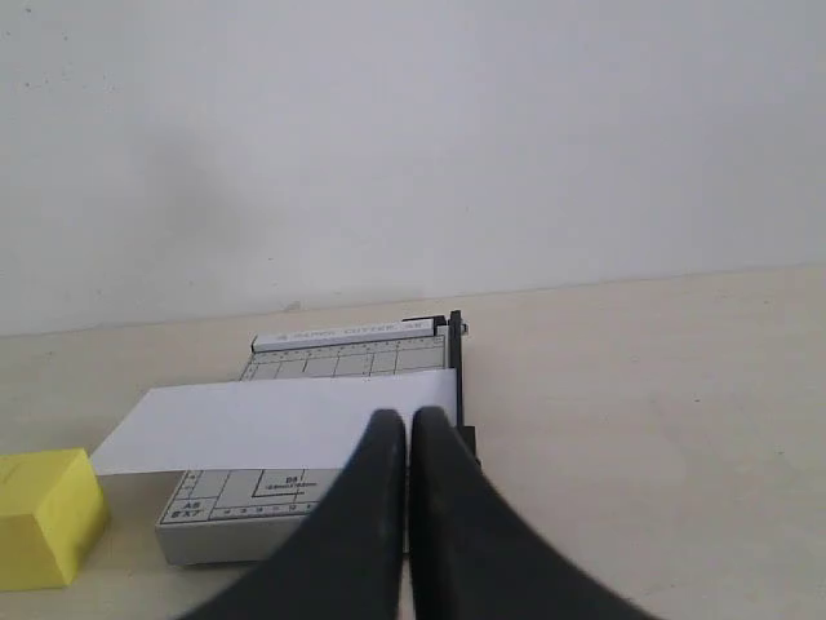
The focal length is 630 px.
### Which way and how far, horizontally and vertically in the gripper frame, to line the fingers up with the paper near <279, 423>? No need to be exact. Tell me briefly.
It's 9 centimeters left and 19 centimeters down.

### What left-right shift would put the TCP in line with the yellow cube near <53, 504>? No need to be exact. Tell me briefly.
That's 22 centimeters left.

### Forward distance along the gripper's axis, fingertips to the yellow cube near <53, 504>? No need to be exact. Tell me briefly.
Around 22 centimeters to go.

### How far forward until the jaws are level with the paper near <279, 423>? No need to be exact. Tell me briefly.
30 centimeters along the approach axis.

